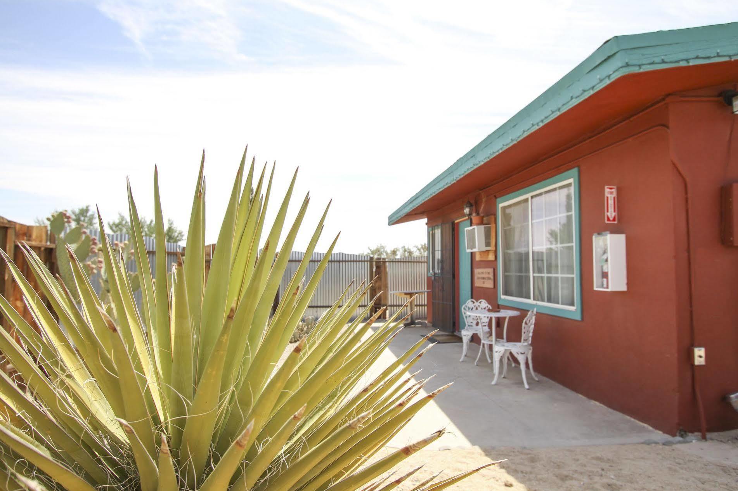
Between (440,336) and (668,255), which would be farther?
(440,336)

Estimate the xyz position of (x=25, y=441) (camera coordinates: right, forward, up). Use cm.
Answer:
(-59, 81, -34)

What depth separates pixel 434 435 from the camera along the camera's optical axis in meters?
1.05

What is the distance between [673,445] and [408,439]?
80.8 inches

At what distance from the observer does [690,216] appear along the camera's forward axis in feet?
12.4

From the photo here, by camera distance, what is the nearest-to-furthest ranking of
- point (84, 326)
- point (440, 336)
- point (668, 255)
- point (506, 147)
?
point (84, 326) → point (668, 255) → point (506, 147) → point (440, 336)

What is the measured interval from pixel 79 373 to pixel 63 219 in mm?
4460

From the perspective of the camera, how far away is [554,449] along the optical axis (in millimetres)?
3605

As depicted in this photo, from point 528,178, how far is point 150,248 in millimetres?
9036

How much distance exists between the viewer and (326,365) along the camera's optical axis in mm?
1011

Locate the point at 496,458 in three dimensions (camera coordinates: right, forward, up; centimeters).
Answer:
(96, 350, -160)

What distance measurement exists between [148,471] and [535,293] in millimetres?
5994

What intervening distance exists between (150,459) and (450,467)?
2.86m

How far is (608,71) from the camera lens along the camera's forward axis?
324cm

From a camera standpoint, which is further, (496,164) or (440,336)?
(440,336)

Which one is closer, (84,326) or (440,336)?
(84,326)

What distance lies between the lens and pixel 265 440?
41.5 inches

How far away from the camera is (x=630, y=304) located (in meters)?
4.30

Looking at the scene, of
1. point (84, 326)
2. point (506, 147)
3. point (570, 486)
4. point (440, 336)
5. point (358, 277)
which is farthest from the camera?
point (358, 277)

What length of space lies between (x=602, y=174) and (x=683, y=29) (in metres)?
1.74

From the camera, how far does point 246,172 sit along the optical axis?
1641 millimetres

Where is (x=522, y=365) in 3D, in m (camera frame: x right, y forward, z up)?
(1.79, 5.38, -1.39)

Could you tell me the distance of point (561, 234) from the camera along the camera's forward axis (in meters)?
5.59
